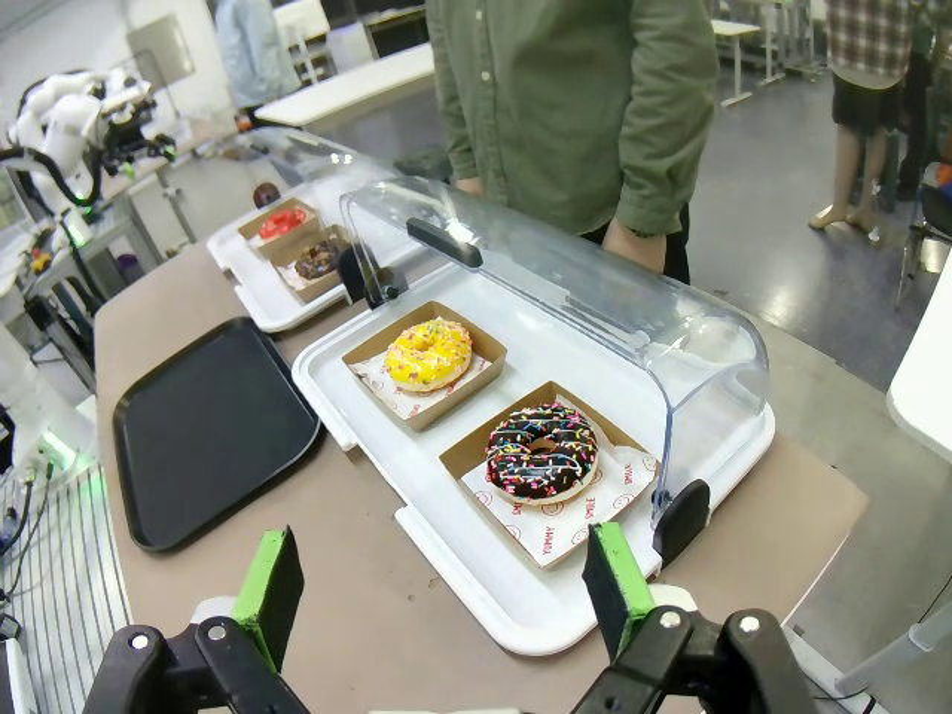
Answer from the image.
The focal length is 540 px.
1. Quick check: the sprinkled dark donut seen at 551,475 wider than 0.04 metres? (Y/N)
Y.
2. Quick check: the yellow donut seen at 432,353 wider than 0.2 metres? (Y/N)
N.
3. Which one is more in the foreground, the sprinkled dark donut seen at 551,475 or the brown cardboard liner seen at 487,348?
The sprinkled dark donut.
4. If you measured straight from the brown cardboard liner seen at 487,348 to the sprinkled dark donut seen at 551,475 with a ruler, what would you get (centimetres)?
18.4 centimetres.
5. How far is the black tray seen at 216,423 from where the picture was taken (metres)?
0.611 metres.
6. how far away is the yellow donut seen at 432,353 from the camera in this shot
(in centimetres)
56.3 centimetres.
